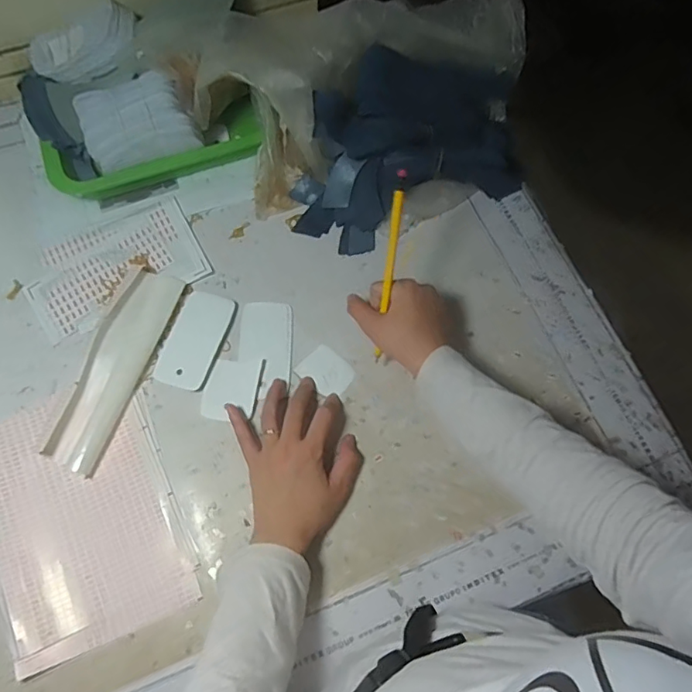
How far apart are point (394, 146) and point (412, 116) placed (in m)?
0.037

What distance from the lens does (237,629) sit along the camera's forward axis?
0.377 metres

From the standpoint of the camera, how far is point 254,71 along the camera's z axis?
1.597 ft

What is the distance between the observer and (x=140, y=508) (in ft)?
1.586

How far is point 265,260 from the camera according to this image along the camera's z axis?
1.908 feet

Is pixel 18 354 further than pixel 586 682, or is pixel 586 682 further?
pixel 18 354

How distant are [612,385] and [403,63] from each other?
40.3cm

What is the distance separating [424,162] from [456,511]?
36.4 cm

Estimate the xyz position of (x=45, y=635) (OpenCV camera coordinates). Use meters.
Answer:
(-0.244, 0.235, 0.434)

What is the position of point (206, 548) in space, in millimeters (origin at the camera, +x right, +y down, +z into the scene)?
(-124, 179, 473)

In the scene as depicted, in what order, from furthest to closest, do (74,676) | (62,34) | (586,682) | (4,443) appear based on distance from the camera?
(62,34)
(4,443)
(74,676)
(586,682)

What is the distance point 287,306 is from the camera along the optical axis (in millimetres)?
561

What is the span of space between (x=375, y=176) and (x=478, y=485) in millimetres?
341

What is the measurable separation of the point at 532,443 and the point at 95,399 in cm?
39.3

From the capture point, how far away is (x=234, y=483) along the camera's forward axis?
1.618ft

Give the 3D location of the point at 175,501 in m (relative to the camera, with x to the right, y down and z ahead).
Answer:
(-0.156, 0.141, 0.487)

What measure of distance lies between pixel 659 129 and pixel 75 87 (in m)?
1.484

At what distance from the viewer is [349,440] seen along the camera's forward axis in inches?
19.73

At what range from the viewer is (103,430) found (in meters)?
0.498

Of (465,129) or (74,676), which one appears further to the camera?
(465,129)

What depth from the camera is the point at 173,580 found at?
1.516 ft

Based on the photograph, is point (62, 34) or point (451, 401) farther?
point (62, 34)

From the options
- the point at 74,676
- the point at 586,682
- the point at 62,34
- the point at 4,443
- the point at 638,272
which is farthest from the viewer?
the point at 638,272
